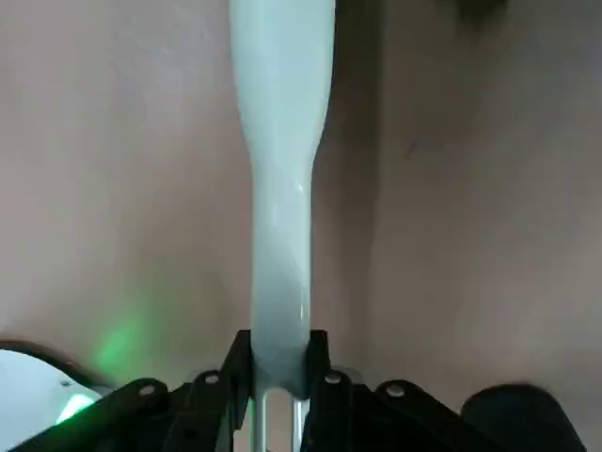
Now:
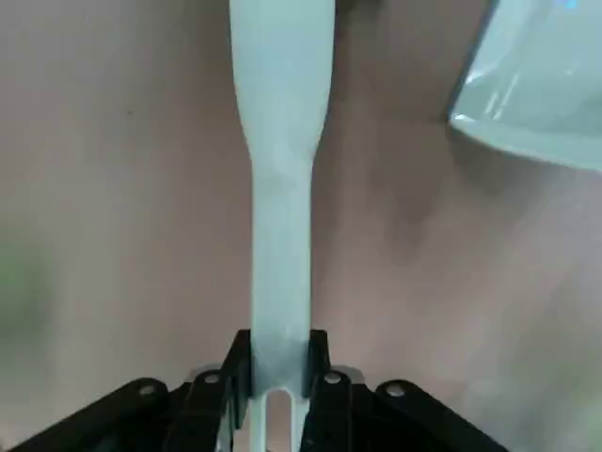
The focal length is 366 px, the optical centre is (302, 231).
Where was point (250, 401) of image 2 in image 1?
moved
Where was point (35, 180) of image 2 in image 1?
[221, 235]
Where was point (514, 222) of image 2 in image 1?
out of view
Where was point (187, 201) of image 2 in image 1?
[353, 229]
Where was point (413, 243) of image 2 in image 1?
[575, 230]
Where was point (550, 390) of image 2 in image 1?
out of view
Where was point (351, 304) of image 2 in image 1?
[512, 295]
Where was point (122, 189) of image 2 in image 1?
hidden
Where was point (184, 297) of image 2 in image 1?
[353, 309]
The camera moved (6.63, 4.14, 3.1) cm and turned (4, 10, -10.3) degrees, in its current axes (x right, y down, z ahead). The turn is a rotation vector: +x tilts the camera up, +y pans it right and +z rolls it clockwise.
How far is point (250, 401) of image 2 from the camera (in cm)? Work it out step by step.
Match in image 1: it moved, so can't triangulate
Depth: about 14.3 cm
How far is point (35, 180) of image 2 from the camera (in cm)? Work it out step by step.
Match in image 1: (221, 235)
Lens distortion: small
Without the rotation = (221, 235) rotated by (-4, -10, 10.3) degrees = (149, 240)
Shift in x = 149 - 35 = 114 px
Pixels from centre = 149 - 302 = -153 px
Depth = (focal length * move right - pixels from centre * move ahead) / shift = (366 * 6.63 - (-153) * 3.1) / 114 = (2426.58 - (-474.3)) / 114 = 2900.88 / 114 = 25.4 cm
